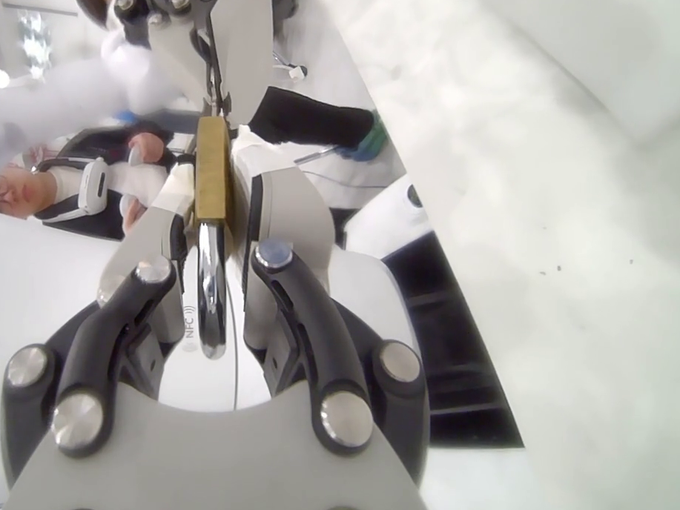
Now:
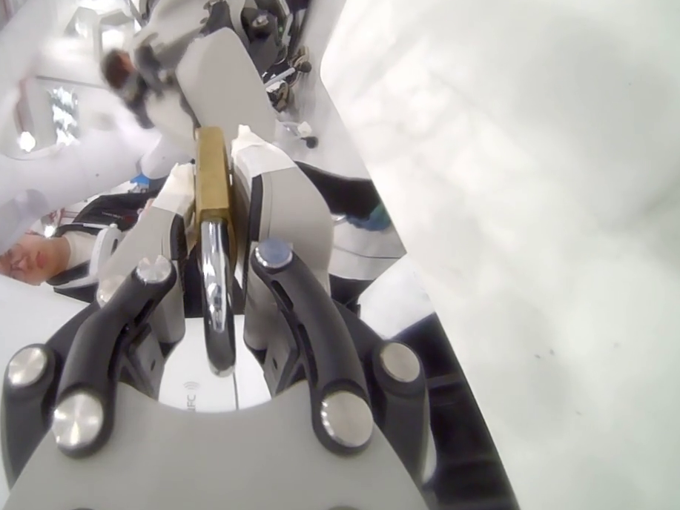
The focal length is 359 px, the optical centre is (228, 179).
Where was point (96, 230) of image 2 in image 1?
[82, 165]
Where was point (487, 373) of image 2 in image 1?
[485, 290]
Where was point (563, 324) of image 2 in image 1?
[572, 240]
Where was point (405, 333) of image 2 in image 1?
[396, 254]
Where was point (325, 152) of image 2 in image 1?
[315, 82]
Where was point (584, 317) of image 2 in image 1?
[597, 233]
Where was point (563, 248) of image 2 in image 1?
[580, 163]
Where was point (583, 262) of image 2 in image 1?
[602, 177]
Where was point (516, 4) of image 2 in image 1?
out of view
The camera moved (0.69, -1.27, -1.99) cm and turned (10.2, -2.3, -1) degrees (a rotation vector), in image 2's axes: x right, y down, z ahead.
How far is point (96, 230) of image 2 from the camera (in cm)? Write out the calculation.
In image 1: (82, 165)
Lens distortion: small
With the camera's turn undone = (82, 165) rotated by (-10.2, 2.3, 1) degrees = (97, 227)
Disparity in y = 227 - 230 = -3 px, too small to triangulate
Depth by eye ≈ 107.3 cm
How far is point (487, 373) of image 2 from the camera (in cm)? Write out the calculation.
In image 1: (485, 290)
Lens distortion: too large to triangulate
Depth by eye ≈ 23.1 cm
